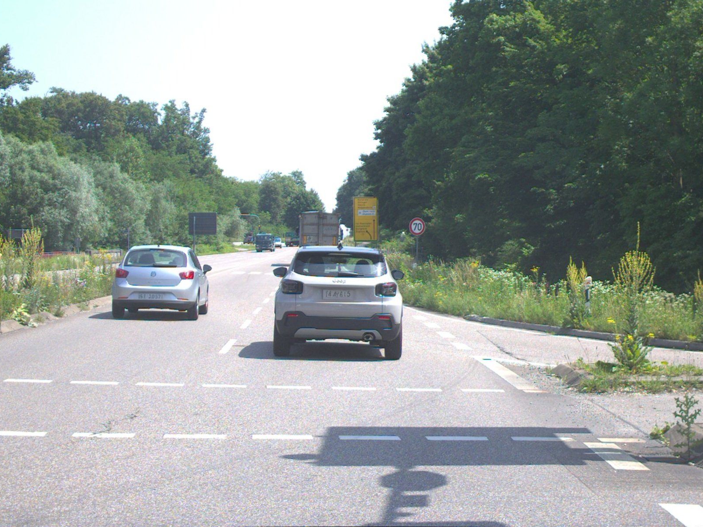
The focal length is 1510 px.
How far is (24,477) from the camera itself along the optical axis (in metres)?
9.98

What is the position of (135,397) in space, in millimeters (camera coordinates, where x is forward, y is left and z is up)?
(15343, 2198, -1355)

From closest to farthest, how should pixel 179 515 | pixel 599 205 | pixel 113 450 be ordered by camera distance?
pixel 179 515
pixel 113 450
pixel 599 205

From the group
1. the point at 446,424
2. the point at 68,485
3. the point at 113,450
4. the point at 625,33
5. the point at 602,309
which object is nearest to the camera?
the point at 68,485

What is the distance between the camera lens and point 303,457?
1107cm

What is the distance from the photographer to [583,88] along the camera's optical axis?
4396 cm

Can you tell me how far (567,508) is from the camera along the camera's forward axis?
29.8 ft

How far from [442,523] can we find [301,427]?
470cm

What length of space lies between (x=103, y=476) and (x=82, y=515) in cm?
165

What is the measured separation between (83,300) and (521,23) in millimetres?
25718

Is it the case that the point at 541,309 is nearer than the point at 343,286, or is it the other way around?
the point at 343,286

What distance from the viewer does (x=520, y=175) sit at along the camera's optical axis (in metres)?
48.4

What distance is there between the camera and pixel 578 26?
4421 centimetres

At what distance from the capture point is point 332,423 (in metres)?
13.5

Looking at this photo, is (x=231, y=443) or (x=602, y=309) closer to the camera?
(x=231, y=443)

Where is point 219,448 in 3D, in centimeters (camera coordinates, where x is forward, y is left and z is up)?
(1167, 102, -142)

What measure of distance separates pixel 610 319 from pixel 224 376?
1231 centimetres

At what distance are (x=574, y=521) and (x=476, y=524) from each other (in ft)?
1.88

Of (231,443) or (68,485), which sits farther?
(231,443)

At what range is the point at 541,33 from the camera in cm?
5173

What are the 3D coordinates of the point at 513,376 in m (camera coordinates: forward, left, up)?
(18.90, -2.03, -1.41)

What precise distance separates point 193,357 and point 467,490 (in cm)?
1130

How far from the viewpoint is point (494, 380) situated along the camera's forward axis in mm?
18217
